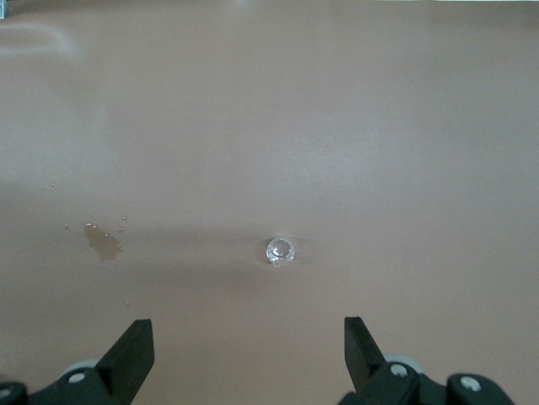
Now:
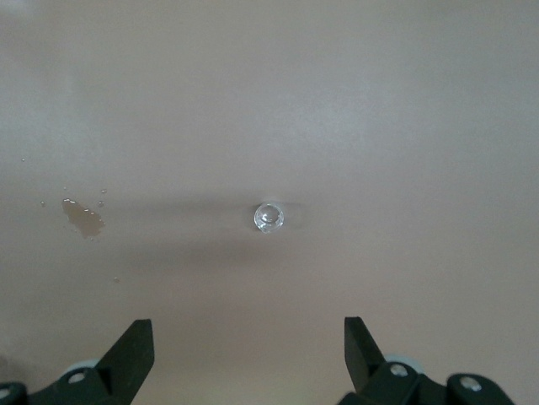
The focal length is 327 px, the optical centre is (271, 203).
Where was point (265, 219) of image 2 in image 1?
[276, 253]
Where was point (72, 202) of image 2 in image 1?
[94, 226]
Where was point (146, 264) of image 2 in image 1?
[159, 290]
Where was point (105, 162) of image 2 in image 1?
[129, 191]
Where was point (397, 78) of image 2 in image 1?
[403, 129]
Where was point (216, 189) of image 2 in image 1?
[231, 222]
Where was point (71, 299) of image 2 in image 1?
[81, 321]
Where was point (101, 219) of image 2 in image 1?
[119, 245]
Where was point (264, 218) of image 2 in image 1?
[275, 252]
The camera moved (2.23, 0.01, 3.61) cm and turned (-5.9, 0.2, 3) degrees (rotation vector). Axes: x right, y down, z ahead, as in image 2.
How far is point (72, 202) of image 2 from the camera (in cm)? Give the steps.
Match in image 1: (94, 226)
Lens distortion: small
Corrected for the turn = (94, 226) rotated by (5.9, -0.2, -3) degrees = (94, 202)
Disparity in x = 94 − 72 = 22 px
Pixels from centre = 94 − 271 = -177 px
Depth = (focal length × move right − pixels from centre × move ahead) ÷ disparity = (327 × 2.23 − (-177) × 3.61) ÷ 22 = (729.21 − (-638.97)) ÷ 22 = 1368.18 ÷ 22 = 62.2 cm
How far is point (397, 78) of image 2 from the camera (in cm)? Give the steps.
Match in image 1: (403, 129)
Lens distortion: small
Corrected for the turn = (403, 129) rotated by (5.9, -0.2, -3) degrees = (401, 86)
Disparity in y = 86 − 78 = 8 px, too small to triangulate
Depth ≈ 57.9 cm
